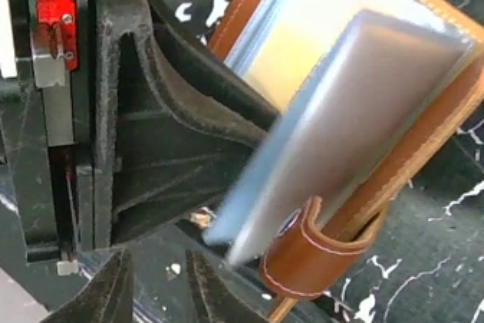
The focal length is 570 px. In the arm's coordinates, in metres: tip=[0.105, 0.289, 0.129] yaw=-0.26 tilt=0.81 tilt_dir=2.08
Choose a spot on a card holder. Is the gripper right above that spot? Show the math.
Card holder: pixel (308, 259)
Going straight down, the gripper lands at: (318, 167)
Gap right in the image ≈ 0.023 m
Gap up in the image ≈ -0.012 m
Image right, in the arm's axes = (cos(yaw), sin(yaw)) = (cos(-0.26), sin(-0.26)) = (0.966, -0.257)
Image up, in the arm's axes = (-sin(yaw), cos(yaw)) = (0.257, 0.966)
Move = gap right × image right + gap up × image up = 0.023 × (0.966, -0.257) + (-0.012) × (0.257, 0.966) = (0.019, -0.018) m
Target = tip + move = (0.105, 0.289) + (0.019, -0.018) = (0.124, 0.271) m
Distance to move = √(0.019² + (-0.018)²) = 0.026 m
Lined up (within 0.02 m)? 0.026 ≥ 0.02, so no
